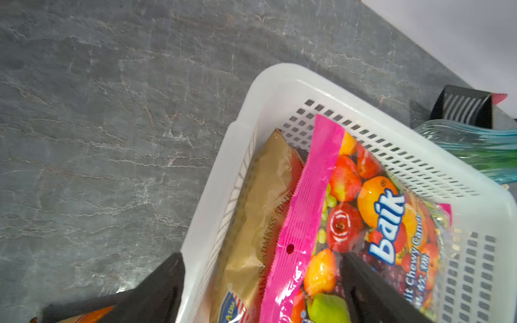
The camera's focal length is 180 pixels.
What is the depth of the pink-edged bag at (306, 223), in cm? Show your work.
True size: about 3.1 cm
Edges: (285, 217), (319, 227)
Size in pixels = sqrt((319 - 285)^2 + (227 - 217)^2) = 35 px
Distance = focal length * true size / size in pixels = 180 * 3.1 / 35 = 15.9 cm
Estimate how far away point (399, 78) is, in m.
0.326
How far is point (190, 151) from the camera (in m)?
0.216
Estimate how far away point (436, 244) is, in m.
0.196
